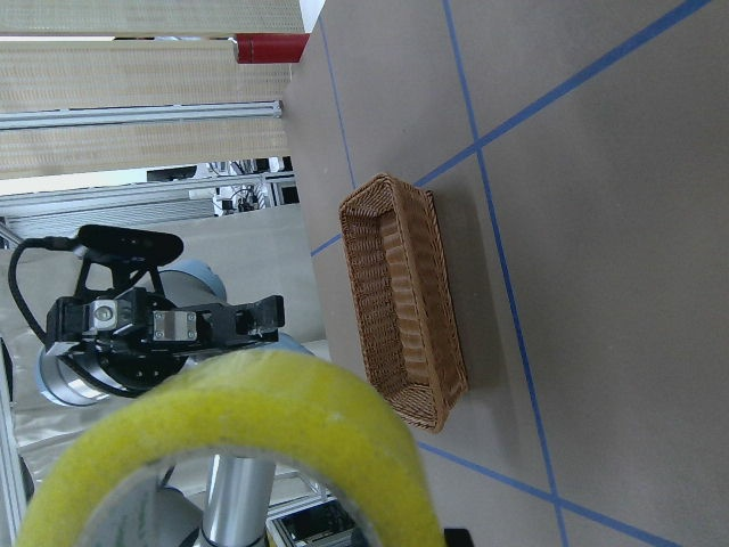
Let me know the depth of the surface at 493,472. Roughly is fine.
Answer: About 64 cm.
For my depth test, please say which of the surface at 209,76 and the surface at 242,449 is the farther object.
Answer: That would be the surface at 209,76.
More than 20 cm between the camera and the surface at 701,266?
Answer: Yes.
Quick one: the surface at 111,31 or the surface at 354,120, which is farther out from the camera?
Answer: The surface at 111,31 is further.
